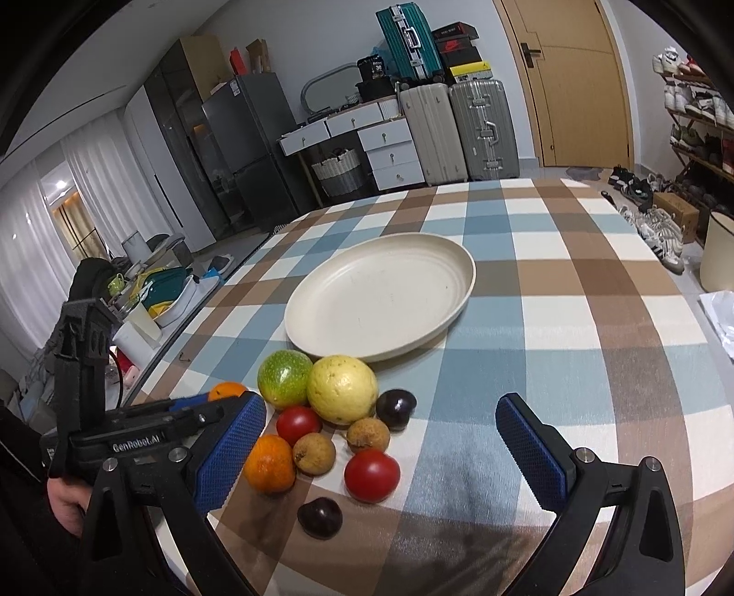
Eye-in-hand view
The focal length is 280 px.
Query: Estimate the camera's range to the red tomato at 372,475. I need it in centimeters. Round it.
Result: About 14 cm.
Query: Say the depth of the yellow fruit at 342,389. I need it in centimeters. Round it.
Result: It's roughly 18 cm from the lens.
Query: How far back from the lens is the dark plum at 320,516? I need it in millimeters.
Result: Approximately 134 mm.
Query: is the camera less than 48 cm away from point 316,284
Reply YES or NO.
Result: YES
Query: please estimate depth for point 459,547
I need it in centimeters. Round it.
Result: Approximately 12 cm.
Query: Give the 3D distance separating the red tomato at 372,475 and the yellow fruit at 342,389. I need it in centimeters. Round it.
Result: I'd say 6 cm.
